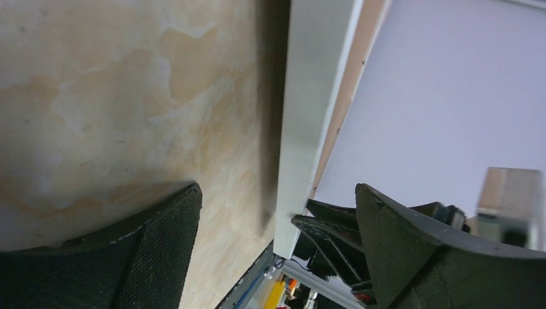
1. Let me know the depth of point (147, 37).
8.2 cm
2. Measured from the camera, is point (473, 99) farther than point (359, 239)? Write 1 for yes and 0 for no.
1
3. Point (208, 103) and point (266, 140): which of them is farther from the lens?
point (266, 140)
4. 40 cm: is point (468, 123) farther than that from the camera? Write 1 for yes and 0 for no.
1
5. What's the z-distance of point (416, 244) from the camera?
8.4 cm
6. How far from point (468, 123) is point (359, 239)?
76.9 cm
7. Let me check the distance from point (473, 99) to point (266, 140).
80.9 cm
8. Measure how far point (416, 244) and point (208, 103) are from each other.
9.9 cm
